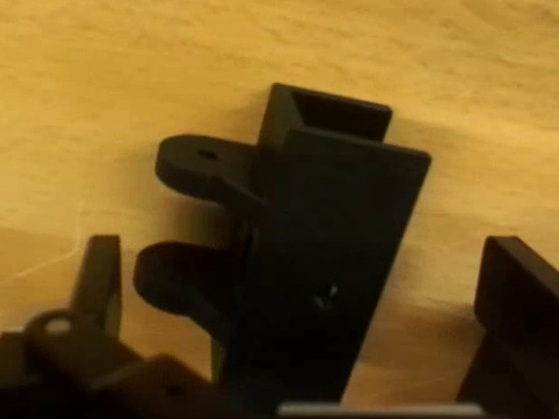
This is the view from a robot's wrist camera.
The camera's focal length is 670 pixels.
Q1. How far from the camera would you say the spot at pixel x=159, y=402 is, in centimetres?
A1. 8.8 centimetres.

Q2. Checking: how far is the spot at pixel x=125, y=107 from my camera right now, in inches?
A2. 6.6 inches.

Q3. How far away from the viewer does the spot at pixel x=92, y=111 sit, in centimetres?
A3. 16.8 centimetres.

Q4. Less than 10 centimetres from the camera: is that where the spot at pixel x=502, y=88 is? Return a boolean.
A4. False

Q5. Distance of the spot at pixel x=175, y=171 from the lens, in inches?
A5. 6.2 inches.

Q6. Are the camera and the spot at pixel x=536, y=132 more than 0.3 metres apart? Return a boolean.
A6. False

